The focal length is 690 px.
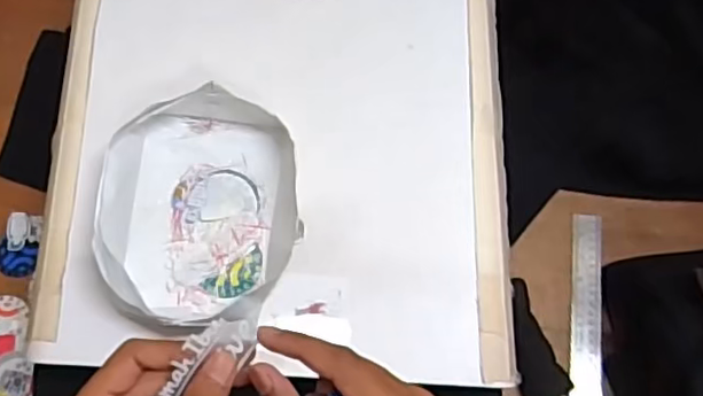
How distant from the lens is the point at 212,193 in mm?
581

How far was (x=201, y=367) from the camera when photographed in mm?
363

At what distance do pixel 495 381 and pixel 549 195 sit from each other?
28.9cm

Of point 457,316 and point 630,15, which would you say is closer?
point 457,316

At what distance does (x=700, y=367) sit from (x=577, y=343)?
0.14 meters

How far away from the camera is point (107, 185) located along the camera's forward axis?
54.4cm

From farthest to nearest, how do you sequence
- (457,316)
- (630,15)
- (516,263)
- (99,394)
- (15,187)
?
1. (516,263)
2. (15,187)
3. (630,15)
4. (457,316)
5. (99,394)

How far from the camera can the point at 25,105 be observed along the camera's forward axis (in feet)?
2.49

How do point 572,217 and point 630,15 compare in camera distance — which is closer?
point 630,15

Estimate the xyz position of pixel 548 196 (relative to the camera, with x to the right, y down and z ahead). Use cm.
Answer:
(21.3, -0.2, 80.5)

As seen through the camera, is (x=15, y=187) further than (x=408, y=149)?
Yes

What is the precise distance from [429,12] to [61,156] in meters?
0.37

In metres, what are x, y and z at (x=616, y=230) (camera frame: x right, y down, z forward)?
(0.289, 0.035, 0.821)

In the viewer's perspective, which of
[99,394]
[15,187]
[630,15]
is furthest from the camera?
[15,187]

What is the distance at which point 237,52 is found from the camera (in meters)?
0.64

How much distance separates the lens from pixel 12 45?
30.69 inches

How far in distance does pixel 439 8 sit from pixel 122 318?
1.337 ft

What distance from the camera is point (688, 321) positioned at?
66.2cm

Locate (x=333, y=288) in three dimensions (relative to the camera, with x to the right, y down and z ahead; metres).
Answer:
(-0.018, 0.076, 0.581)

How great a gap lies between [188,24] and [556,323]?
495 mm

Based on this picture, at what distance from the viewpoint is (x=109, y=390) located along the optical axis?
353 mm

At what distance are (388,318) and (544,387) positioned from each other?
0.24 metres

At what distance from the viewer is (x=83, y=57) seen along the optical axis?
0.61 m
